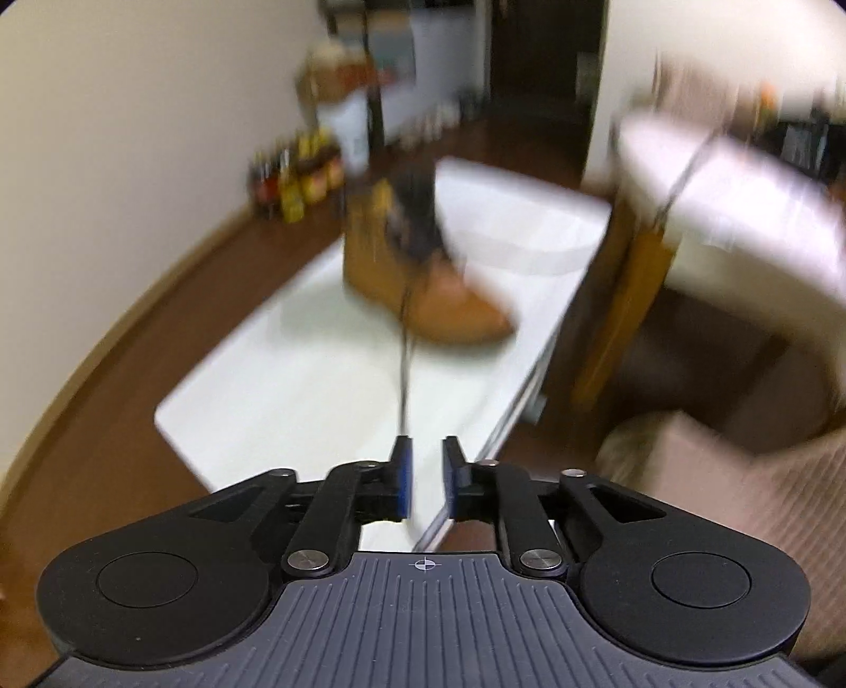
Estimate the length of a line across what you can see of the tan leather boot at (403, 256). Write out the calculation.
Actual size ≈ 20.2 cm
Endpoints: (369, 191), (450, 343)
Size in pixels = √((450 − 369)² + (343 − 191)²) = 172 px
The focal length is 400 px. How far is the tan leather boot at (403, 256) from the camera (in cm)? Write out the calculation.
Distance = focal length × actual size / size in pixels = 400 × 20.2 / 172 = 47.0 cm
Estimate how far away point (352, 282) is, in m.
0.523
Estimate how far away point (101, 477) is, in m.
1.064
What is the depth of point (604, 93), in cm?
166.1
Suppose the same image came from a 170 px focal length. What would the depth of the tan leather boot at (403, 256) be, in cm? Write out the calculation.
Distance = focal length × actual size / size in pixels = 170 × 20.2 / 172 = 20.0 cm
